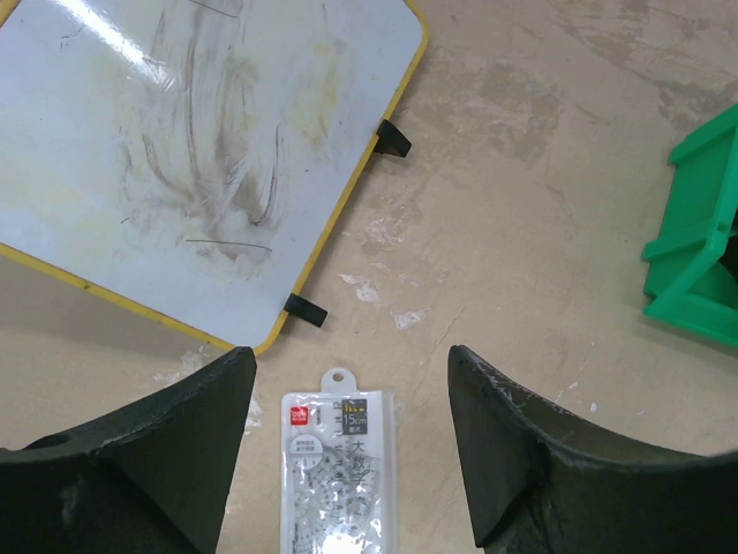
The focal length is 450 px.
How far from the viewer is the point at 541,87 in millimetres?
386

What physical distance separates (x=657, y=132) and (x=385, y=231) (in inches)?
10.01

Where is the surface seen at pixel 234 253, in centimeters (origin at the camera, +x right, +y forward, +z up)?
(-9.0, 28.9, 1.8)

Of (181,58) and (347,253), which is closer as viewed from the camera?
(181,58)

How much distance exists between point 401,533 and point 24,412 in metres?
0.28

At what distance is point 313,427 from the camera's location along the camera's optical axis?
32.2cm

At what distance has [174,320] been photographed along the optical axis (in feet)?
0.89

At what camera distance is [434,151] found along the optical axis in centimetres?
37.0

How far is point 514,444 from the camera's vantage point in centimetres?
8.1

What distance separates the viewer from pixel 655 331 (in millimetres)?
353

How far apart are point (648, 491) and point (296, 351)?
11.98 inches

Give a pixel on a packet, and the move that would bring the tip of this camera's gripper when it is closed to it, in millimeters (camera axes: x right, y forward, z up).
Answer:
[340,463], offset (-16, 170, -105)

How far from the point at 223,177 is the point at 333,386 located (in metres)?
0.16

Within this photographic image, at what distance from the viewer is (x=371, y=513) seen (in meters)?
0.32

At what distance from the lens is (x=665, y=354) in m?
0.35

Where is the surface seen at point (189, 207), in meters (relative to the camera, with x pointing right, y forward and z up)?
(-0.112, 0.271, 0.045)

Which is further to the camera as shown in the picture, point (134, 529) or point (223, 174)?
point (223, 174)

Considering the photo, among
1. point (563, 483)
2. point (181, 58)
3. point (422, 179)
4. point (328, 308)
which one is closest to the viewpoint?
point (563, 483)
